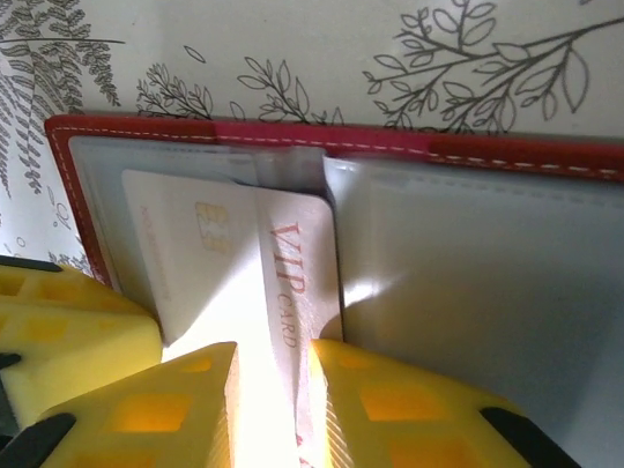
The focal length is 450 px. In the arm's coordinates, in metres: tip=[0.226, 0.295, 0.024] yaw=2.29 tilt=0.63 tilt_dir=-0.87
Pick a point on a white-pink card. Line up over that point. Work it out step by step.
White-pink card: pixel (209, 260)
Spot straight below the gripper: (296, 340)
Gap right in the image: about -0.023 m
Gap up in the image: about 0.013 m
Image right, in the arm's axes = (cos(yaw), sin(yaw)) = (cos(2.29), sin(2.29)) = (-0.659, 0.752)
Image up, in the arm's axes = (-sin(yaw), cos(yaw)) = (-0.752, -0.659)
Move = gap right * image right + gap up * image up = -0.023 * (-0.659, 0.752) + 0.013 * (-0.752, -0.659) = (0.005, -0.026) m
Goal = tip + move = (0.226, 0.295) + (0.005, -0.026) = (0.231, 0.269) m
Distance to move = sqrt(0.005^2 + (-0.026)^2) = 0.026 m
Lined up to begin with (within 0.02 m)? 0.026 >= 0.02, so no
